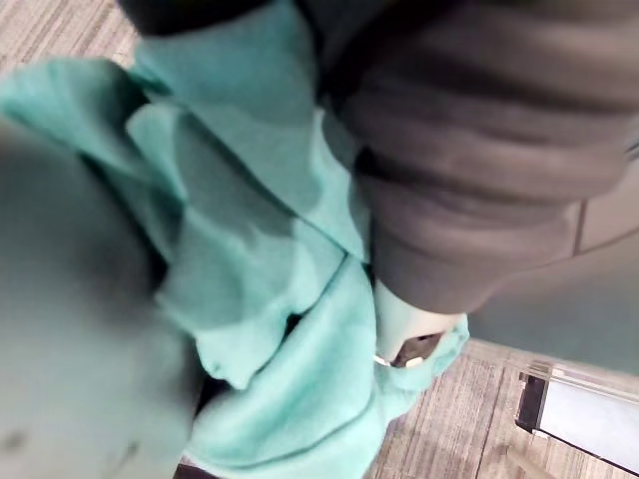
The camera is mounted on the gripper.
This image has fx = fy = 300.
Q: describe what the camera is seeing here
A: A blurry close-up of bunched teal fabric beside a dark ribbed sleeve-like thing, with a grey streaky floor behind.
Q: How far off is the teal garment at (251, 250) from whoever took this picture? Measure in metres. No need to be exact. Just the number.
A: 0.07
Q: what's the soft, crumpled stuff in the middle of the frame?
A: Teal fabric
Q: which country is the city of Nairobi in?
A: Kenya
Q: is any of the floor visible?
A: Yes, in the corners
